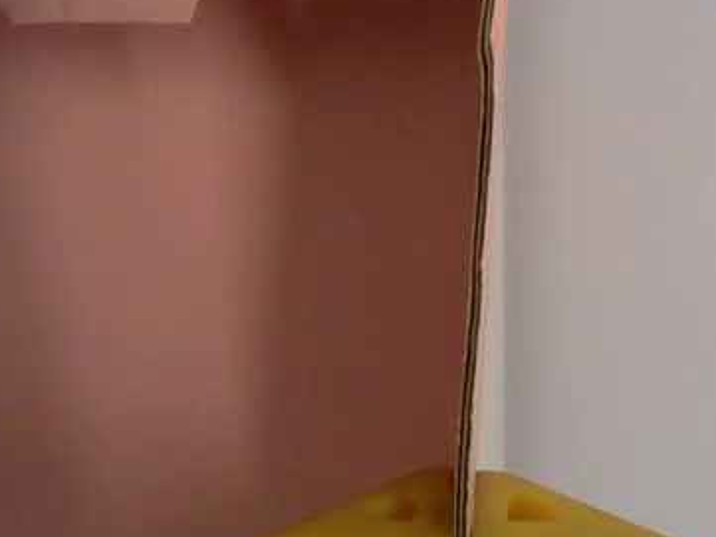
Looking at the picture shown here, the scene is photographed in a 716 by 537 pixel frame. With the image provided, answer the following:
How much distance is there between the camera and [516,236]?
1.916 ft

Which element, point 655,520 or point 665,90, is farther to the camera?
point 655,520

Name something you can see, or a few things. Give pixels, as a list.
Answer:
- upright pink panel [167,288]

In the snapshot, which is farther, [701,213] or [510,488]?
[701,213]

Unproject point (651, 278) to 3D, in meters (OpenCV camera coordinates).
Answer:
(0.213, 0.008, 0.545)

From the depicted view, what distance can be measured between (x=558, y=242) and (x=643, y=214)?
67mm

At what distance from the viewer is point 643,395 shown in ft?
1.87

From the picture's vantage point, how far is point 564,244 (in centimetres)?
56.9

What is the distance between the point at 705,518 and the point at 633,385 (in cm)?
11.4

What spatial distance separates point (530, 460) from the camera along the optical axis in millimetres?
625

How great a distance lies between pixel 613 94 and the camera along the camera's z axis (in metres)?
0.53

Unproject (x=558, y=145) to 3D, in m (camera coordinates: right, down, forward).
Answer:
(0.147, -0.090, 0.553)

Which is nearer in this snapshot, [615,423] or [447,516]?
[447,516]

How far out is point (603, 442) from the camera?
0.59 metres

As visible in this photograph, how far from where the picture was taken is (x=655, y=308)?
54.9 cm

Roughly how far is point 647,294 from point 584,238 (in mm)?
61

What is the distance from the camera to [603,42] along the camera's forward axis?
0.52m
